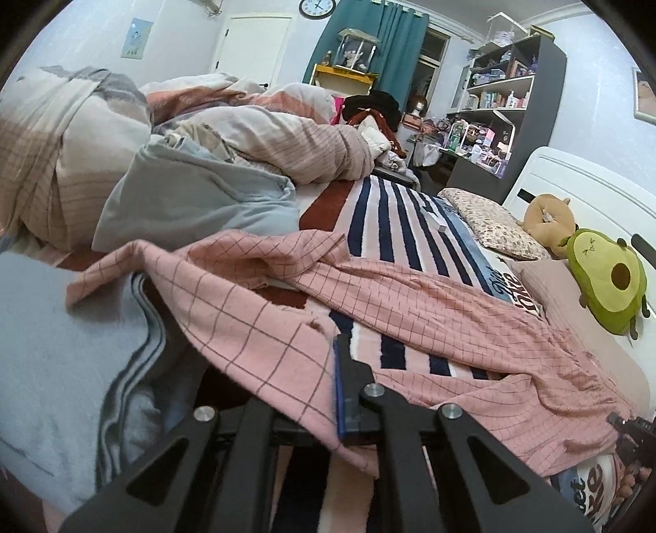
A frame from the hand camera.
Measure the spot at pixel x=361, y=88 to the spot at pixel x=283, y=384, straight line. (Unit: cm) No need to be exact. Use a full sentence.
Measured in 3D, the distance from the spot at pixel x=361, y=88 to the spot at pixel x=283, y=384 is 286 centimetres.

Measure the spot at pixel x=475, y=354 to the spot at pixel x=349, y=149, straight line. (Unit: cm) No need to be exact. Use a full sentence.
Measured in 3D, the distance from the spot at pixel x=475, y=354 to the spot at pixel x=349, y=149 is 64 centimetres.

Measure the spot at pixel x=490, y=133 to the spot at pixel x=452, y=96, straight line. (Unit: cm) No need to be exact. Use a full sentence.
Measured in 3D, the distance from the spot at pixel x=490, y=133 to the spot at pixel x=452, y=96 is 105 centimetres.

